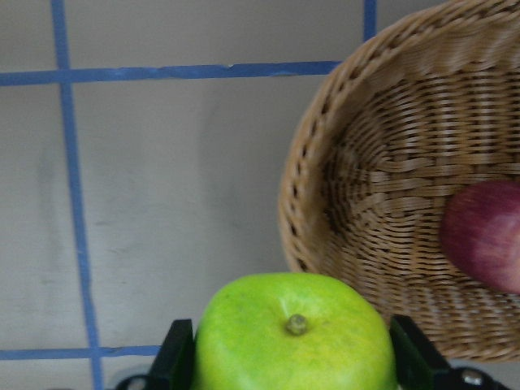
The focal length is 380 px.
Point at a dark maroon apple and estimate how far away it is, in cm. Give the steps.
Pixel: (481, 219)
Endpoints: (479, 183), (479, 280)
Apparent span = 280 − 183 = 97 px
Actual span ≈ 7.0 cm
Depth = focal length × actual span ÷ apparent span = 380 × 7.0 ÷ 97 = 27.4 cm
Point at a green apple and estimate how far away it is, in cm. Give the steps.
Pixel: (284, 331)
Endpoints: (197, 331), (387, 331)
Apparent span = 387 − 197 = 190 px
Actual span ≈ 7.2 cm
Depth = focal length × actual span ÷ apparent span = 380 × 7.2 ÷ 190 = 14.4 cm
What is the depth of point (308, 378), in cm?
11.8
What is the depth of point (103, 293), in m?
0.324
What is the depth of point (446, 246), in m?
0.284
